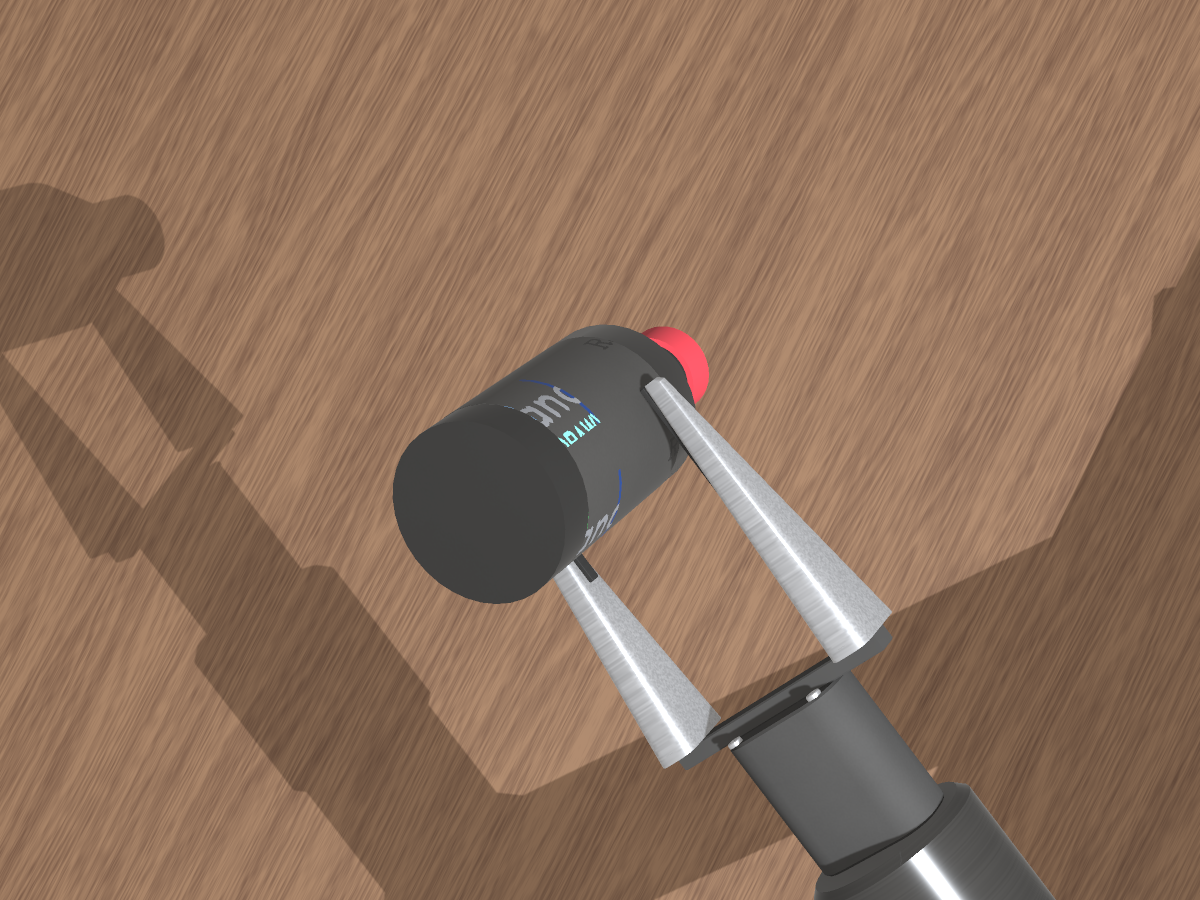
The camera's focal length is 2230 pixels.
<question>Could you tell me how far apart the spot at (x=865, y=838) and the bottle located at (x=543, y=461) really are?
[a] 162 millimetres
[b] 97 millimetres
[c] 34 millimetres
[d] 58 millimetres</question>
<answer>[a] 162 millimetres</answer>
<question>The spot at (x=932, y=887) is it farther from camera than the spot at (x=349, y=621)?
[a] Yes
[b] No</question>
<answer>[b] No</answer>
<question>Estimate the camera's range to the bottle located at (x=543, y=461).
[a] 627 millimetres
[b] 368 millimetres
[c] 127 millimetres
[d] 216 millimetres</question>
<answer>[a] 627 millimetres</answer>
